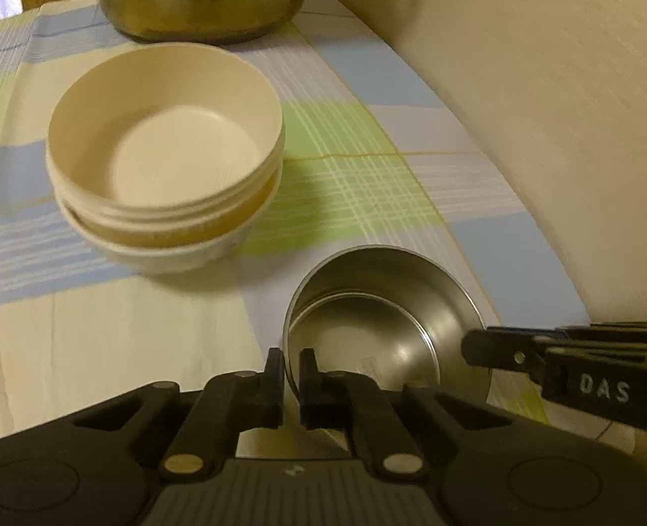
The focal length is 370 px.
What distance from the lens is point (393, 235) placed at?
0.902ft

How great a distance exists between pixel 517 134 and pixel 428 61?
0.16 metres

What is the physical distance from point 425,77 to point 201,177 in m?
0.36

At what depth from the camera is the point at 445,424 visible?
0.07m

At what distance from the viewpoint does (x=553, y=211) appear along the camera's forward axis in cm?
32.6

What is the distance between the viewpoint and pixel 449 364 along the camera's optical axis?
0.20 metres

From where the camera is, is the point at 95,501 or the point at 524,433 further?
the point at 524,433

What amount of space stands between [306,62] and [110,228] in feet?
1.05

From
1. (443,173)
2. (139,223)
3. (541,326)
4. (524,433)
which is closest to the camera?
(524,433)

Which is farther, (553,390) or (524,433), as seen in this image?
(553,390)

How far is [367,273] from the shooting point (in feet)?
0.66

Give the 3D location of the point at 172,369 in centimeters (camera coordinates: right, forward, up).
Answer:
(-8.2, 18.7, -5.8)

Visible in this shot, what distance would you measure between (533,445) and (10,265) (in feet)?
0.91

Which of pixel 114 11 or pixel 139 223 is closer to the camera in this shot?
pixel 139 223

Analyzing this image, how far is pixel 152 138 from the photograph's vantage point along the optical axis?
7.95 inches

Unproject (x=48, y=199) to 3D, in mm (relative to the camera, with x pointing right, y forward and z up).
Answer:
(-195, 213, 47)

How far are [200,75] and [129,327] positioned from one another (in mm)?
153

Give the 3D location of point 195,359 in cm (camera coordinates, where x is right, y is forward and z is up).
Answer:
(-7.0, 19.3, -5.3)

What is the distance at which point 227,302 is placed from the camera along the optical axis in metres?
0.21

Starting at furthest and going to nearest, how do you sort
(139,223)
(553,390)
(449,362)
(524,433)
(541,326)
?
(541,326) > (449,362) > (139,223) > (553,390) > (524,433)

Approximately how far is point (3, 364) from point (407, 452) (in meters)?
0.22

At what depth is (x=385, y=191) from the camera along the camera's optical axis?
11.68 inches

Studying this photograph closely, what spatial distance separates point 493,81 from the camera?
34.4 cm
